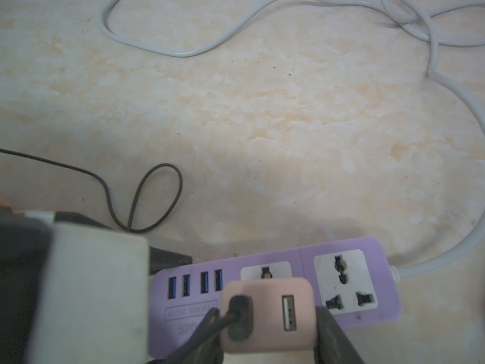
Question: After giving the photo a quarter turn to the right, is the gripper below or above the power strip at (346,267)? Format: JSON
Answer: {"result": "above"}

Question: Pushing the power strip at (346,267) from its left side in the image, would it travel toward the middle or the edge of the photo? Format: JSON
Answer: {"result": "the edge"}

